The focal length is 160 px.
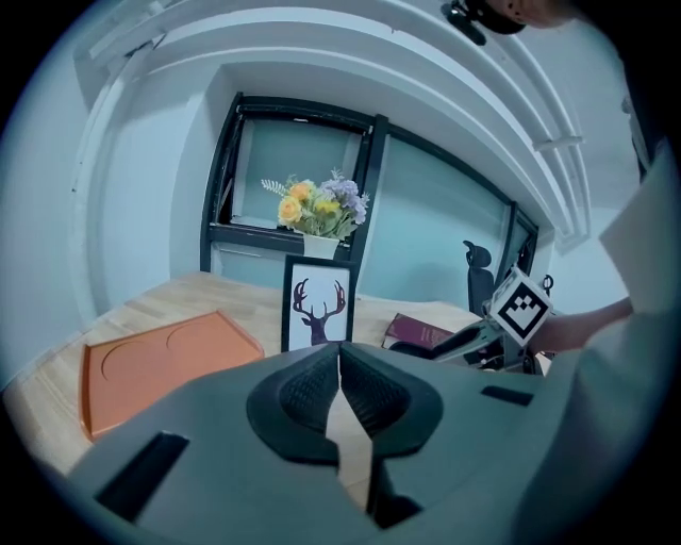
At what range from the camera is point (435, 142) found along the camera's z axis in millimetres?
853

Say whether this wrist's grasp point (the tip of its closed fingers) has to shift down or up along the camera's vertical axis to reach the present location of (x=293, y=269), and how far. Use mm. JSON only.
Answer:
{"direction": "up", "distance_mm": 52}

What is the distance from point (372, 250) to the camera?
106.1 centimetres

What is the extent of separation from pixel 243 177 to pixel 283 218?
0.939 metres

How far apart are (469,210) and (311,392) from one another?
1644mm

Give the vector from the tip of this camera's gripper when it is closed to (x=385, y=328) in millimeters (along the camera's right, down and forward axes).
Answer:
(135, 131, 359)

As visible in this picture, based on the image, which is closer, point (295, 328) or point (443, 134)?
point (295, 328)

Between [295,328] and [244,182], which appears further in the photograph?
[244,182]

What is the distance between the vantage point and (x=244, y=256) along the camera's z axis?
91.6cm

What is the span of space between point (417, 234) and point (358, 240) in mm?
500

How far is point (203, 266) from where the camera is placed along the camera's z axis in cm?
79.2

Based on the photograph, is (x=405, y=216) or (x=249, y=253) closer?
(x=249, y=253)

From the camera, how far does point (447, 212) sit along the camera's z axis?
3.545 feet

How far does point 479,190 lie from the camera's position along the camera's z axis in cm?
108.5

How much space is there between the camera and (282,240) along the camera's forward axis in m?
0.892

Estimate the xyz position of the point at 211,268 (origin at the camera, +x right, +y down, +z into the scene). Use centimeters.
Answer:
(-80.8, -0.1, 85.4)

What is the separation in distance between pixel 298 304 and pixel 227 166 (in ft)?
3.210

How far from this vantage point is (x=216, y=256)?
0.859 metres

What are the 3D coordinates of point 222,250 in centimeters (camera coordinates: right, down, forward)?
(-73.5, -11.5, 87.9)

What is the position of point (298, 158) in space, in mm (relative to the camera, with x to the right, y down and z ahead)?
(-258, -698, 875)

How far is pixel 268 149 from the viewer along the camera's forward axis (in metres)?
0.828

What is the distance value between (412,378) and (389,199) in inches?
43.40

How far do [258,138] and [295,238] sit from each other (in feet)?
2.348

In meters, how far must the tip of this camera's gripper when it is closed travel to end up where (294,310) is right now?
0.206

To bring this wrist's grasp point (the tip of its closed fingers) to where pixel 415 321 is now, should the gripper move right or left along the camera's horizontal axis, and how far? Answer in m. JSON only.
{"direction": "right", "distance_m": 0.220}

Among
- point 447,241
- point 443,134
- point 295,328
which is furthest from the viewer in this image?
point 447,241

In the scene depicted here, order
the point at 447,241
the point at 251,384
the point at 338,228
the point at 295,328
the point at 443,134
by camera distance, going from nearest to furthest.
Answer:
1. the point at 251,384
2. the point at 295,328
3. the point at 338,228
4. the point at 443,134
5. the point at 447,241
